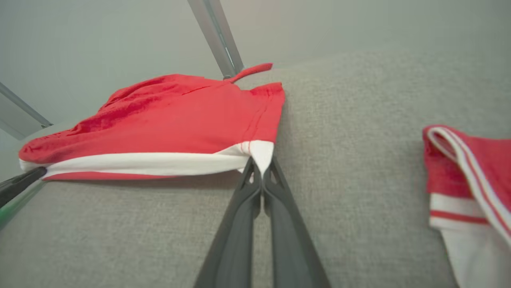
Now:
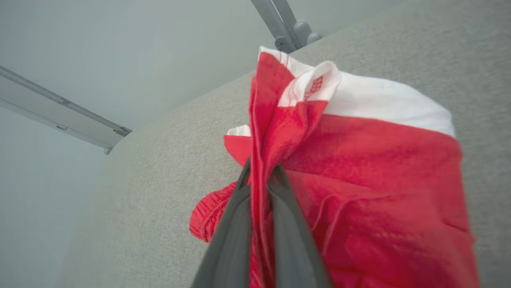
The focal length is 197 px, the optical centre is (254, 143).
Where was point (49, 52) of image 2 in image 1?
out of view
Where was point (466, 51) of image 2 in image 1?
[293, 92]
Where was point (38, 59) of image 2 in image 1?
out of view
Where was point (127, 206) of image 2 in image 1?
out of view
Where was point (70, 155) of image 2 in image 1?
out of view
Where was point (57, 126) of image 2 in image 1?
out of view
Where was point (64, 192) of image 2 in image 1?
out of view
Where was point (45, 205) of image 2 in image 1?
out of view
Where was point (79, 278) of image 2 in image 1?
out of view
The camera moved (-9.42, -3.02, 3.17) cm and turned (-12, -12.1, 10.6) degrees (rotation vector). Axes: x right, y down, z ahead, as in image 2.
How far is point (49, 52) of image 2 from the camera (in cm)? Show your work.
Match in image 1: out of view, so can't triangulate
Depth ≈ 56.6 cm
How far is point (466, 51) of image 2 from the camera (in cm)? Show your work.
Match in image 1: (293, 92)
Lens distortion: too large to triangulate
Depth ≈ 13.6 cm
